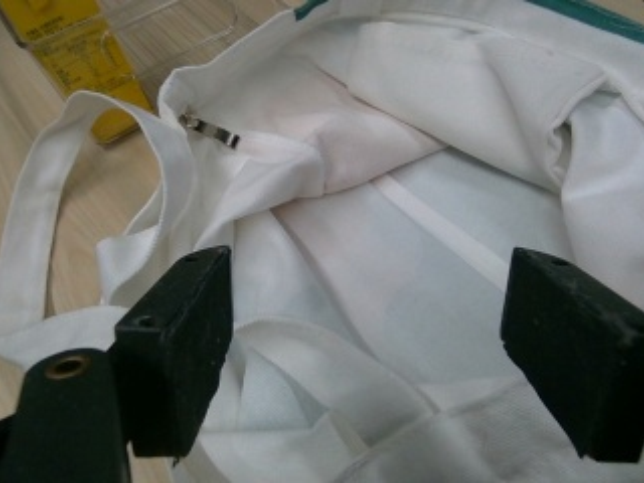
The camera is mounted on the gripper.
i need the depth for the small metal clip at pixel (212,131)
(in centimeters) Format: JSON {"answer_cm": 25.2}
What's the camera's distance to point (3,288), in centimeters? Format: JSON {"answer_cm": 22.9}
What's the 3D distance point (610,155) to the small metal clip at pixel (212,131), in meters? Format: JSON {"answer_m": 0.202}
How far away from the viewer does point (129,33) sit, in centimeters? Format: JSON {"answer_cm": 36.2}
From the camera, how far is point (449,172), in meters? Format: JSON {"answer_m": 0.254}
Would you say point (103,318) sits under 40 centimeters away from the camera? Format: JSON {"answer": true}
